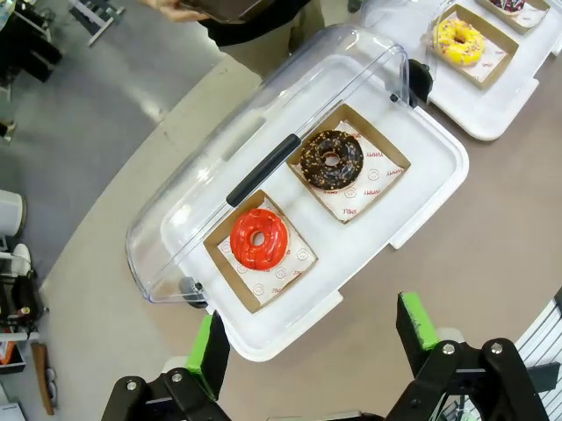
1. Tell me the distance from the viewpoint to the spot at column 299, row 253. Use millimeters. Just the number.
466
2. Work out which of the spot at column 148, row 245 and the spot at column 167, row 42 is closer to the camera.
spot at column 148, row 245
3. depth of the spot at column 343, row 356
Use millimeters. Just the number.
432
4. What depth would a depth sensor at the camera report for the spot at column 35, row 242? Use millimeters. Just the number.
2053
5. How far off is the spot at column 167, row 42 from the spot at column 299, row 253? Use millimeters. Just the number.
2064
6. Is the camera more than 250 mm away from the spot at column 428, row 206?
yes
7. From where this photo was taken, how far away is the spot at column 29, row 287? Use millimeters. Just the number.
1917
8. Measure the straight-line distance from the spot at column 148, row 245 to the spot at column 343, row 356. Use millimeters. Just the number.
315
